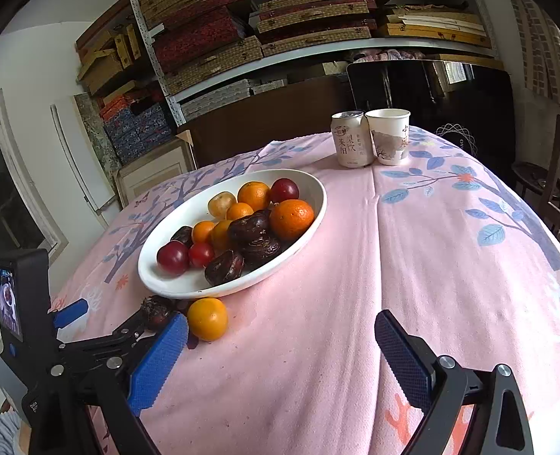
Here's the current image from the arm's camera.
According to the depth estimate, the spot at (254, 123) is 110.1 cm from the camera.
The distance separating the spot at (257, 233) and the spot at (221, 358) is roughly 12.0 cm.
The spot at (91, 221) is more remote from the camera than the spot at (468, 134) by 30.2 cm.
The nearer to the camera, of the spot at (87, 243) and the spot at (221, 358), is the spot at (221, 358).
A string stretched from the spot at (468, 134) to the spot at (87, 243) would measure 218.8 cm.
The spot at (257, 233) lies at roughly 22.6 cm from the camera.
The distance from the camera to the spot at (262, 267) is 19.0 cm.
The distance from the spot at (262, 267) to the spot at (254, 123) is 107.2 cm.
